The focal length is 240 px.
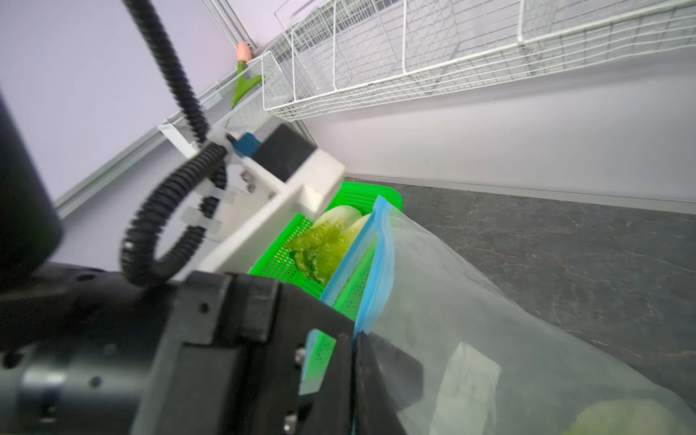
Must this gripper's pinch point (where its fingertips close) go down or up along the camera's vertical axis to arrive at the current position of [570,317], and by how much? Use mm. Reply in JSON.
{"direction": "down", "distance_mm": 75}

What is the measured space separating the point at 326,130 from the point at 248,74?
0.24 metres

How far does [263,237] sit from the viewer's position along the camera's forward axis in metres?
0.11

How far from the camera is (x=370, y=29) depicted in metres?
0.42

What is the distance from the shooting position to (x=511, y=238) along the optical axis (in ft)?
1.34

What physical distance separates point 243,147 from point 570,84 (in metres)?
0.43

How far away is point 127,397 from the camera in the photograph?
3.03 inches

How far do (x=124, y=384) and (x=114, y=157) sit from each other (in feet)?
1.94

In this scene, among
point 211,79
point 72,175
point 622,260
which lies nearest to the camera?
point 622,260

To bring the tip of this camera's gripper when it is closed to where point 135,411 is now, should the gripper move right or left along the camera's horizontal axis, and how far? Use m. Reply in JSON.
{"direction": "left", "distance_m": 0.067}

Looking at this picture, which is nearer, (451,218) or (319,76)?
(451,218)

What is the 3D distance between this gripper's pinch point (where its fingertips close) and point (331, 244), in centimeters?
36.8

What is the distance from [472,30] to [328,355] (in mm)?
417

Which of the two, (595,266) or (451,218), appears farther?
(451,218)

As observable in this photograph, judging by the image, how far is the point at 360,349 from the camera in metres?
0.09

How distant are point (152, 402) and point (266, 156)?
0.10 m

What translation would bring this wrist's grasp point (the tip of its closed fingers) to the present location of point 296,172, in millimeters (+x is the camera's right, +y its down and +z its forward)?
(-26, -68, 20)

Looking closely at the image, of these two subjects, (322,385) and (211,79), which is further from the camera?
(211,79)

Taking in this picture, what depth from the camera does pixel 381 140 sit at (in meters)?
0.62

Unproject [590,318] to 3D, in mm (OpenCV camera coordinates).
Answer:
(296, 123, 300)

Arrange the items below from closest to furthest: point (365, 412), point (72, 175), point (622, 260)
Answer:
1. point (365, 412)
2. point (622, 260)
3. point (72, 175)

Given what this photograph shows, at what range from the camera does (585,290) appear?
0.32 meters

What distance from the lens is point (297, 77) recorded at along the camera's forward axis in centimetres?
59.9

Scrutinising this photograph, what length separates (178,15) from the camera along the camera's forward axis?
548mm

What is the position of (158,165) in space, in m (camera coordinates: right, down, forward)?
(-0.439, -0.098, 0.558)

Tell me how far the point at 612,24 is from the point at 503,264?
30.8 centimetres

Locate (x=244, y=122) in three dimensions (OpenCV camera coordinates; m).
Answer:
(-0.234, -0.184, 0.539)
